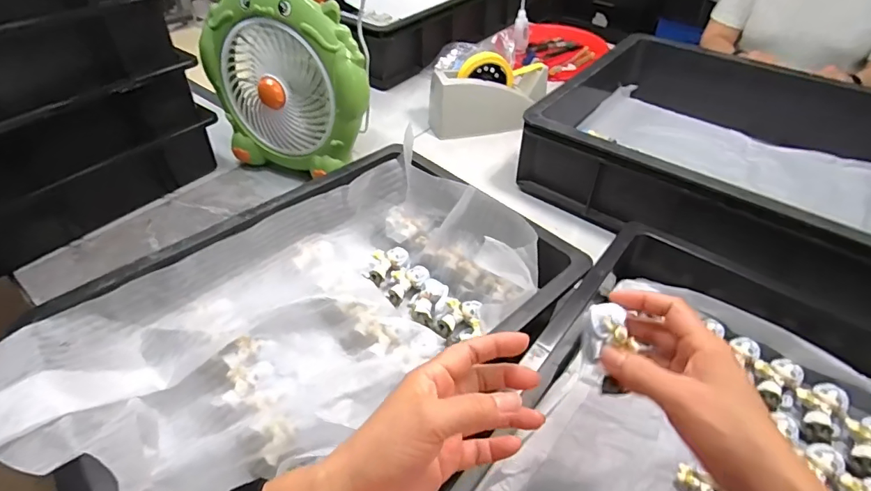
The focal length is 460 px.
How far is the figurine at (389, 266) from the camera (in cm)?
55.0
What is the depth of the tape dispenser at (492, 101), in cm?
78.6
